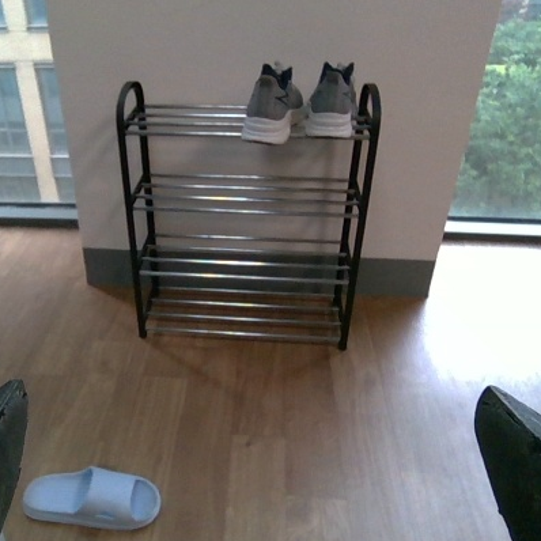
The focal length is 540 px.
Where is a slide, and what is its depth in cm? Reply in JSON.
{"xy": [93, 498], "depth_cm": 83.5}
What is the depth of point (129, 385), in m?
1.122
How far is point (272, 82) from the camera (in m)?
0.852
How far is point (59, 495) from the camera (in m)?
0.874
